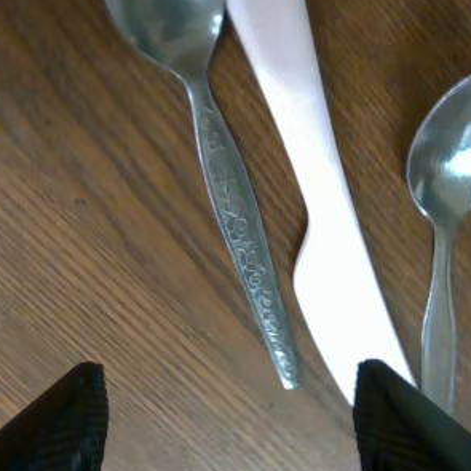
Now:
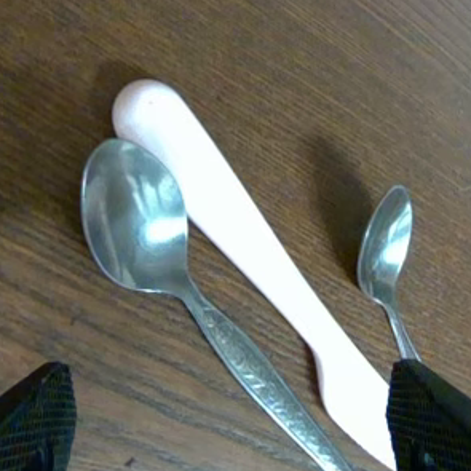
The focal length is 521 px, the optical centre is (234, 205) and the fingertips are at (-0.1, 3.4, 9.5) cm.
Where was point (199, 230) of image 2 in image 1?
[236, 34]
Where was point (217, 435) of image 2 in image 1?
[169, 233]
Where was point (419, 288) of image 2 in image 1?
out of view
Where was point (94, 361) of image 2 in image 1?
[86, 103]
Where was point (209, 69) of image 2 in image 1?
out of view
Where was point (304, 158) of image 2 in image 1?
[413, 13]
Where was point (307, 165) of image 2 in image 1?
[413, 23]
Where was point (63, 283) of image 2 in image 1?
[87, 23]
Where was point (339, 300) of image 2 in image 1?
[376, 190]
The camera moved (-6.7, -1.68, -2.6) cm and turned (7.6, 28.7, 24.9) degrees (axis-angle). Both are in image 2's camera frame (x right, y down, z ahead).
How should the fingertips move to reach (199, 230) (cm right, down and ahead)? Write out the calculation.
In image 1: (236, 34)
Lens distortion: small
Corrected for the turn = (236, 34) rotated by (-7.6, -28.7, -24.9) degrees = (-107, 164)
Disparity in x = -107 - 199 = -306 px
Pixels from centre = -107 - 234 = -341 px
Depth = (focal length * move right - pixels from centre * move ahead) / disparity = (521 * (-6.7) - (-341) * (-2.6)) / (-306) = (-3490.7 - 886.6) / (-306) = -4377.3 / (-306) = 14.3 cm
Right of the camera = (x - centre x) * depth / focal length = (199 - 234) * 14.3 / 521 = -1.0 cm
Down from the camera = (y - centre y) * depth / focal length = (230 - 205) * 14.3 / 521 = 0.7 cm
From the fingertips = (right, down, depth) - fingertips = (-1.0, 0.7, 14.3) - (-0.1, 3.4, 9.5) = (-0.9, -2.7, 4.8) cm
Between the fingers? no
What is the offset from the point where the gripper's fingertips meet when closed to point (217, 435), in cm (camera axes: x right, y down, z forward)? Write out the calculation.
In image 1: (169, 233)
Lens distortion: small
Corrected for the turn = (169, 233) rotated by (-7.6, -28.7, -24.9) degrees = (-95, 413)
Disparity in x = -95 - 217 = -312 px
Pixels from centre = -95 - 234 = -329 px
Depth = (focal length * move right - pixels from centre * move ahead) / disparity = (521 * (-6.7) - (-329) * (-2.6)) / (-312) = (-3490.7 - 855.4) / (-312) = -4346.1 / (-312) = 13.9 cm
Right of the camera = (x - centre x) * depth / focal length = (217 - 234) * 13.9 / 521 = -0.5 cm
Down from the camera = (y - centre y) * depth / focal length = (435 - 205) * 13.9 / 521 = 6.1 cm
From the fingertips = (right, down, depth) - fingertips = (-0.5, 6.1, 13.9) - (-0.1, 3.4, 9.5) = (-0.4, 2.7, 4.4) cm
Between the fingers? no
